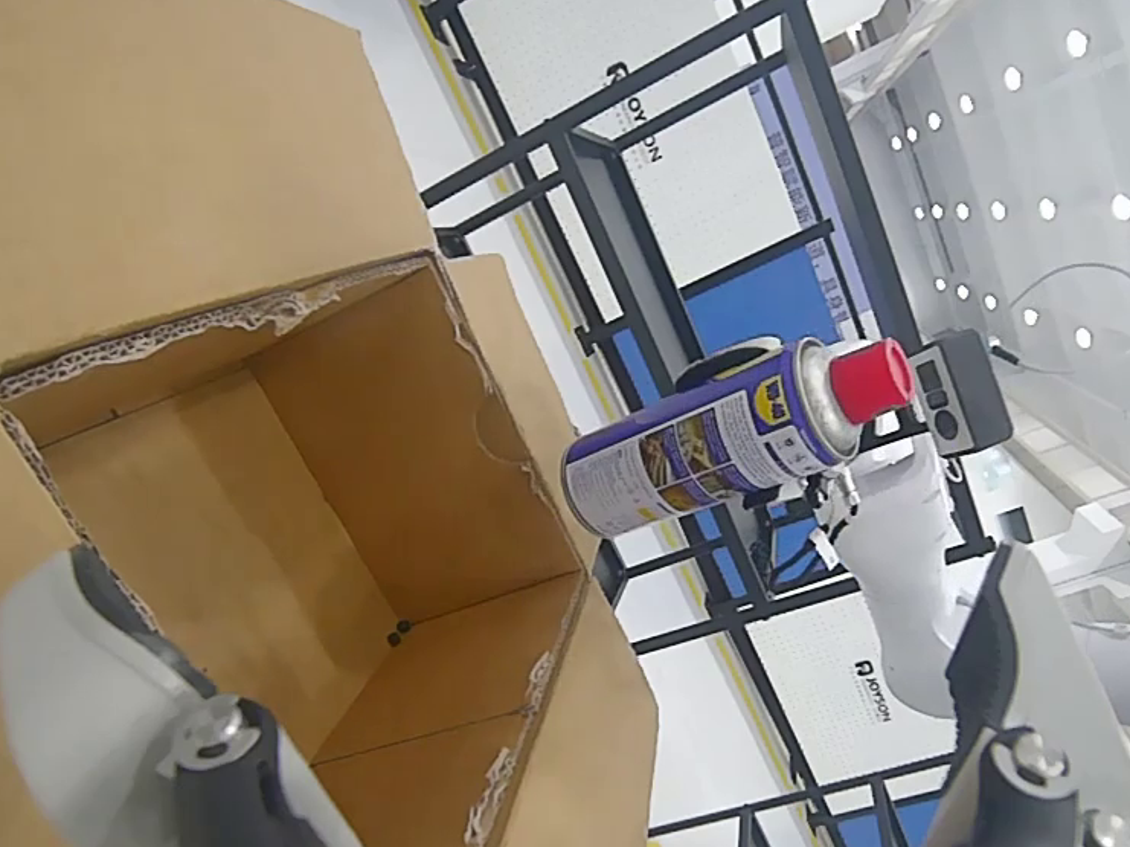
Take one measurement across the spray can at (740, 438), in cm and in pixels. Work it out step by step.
Physical size ≈ 6.4 cm
Opposite edges: (713, 380), (766, 492)
Size in pixels = √((766 − 713)² + (492 − 380)²) = 124 px
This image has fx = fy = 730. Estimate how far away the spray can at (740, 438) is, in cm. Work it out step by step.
Depth = focal length × physical size / size in pixels = 730 × 6.4 / 124 = 37.7 cm
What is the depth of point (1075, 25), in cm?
452.8
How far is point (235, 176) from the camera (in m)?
0.260
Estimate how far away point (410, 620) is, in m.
0.532
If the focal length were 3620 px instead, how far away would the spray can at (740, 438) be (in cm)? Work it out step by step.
Depth = focal length × physical size / size in pixels = 3620 × 6.4 / 124 = 186.8 cm
